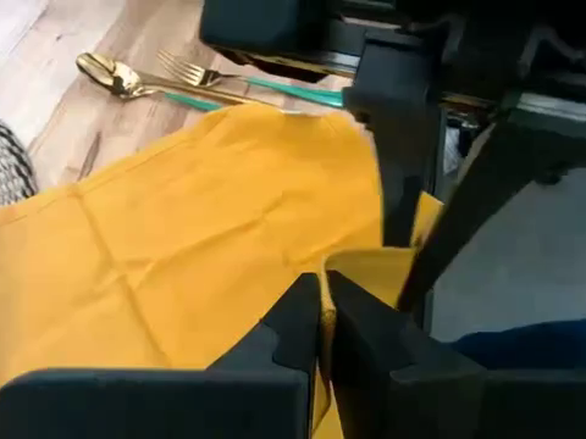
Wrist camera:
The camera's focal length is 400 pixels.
Question: The spot at <248, 122> is how far from the camera?
Answer: 0.39 meters

Question: The spot at <153, 134> vs the spot at <320, 305>: how much deeper into the scene is the first?
Answer: 0.31 meters

Question: The spot at <104, 156> — depth?
Answer: 0.38 meters

Question: Of the two, the spot at <250, 149> and the spot at <1, 334>, which one is farther back?
Answer: the spot at <250, 149>

Question: please estimate depth for the spot at <220, 146>
Answer: 0.39 meters

